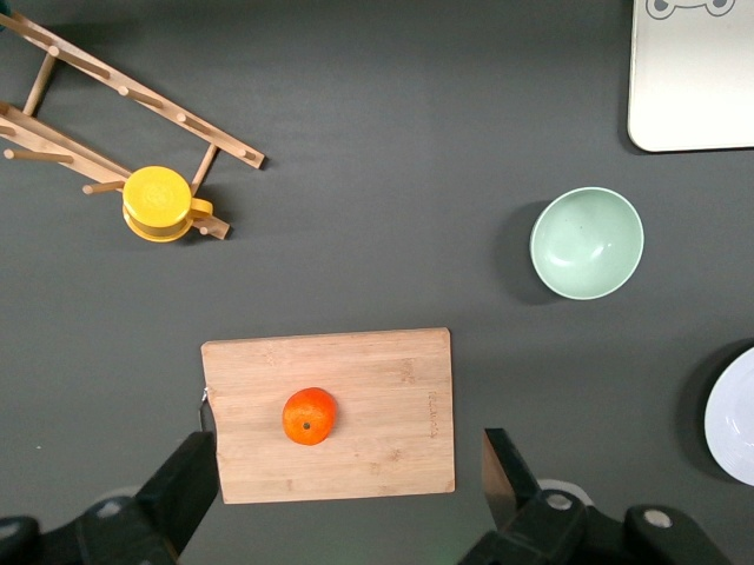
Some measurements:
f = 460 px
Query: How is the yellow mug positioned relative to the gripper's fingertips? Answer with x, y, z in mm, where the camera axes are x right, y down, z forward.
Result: (-222, -145, 316)
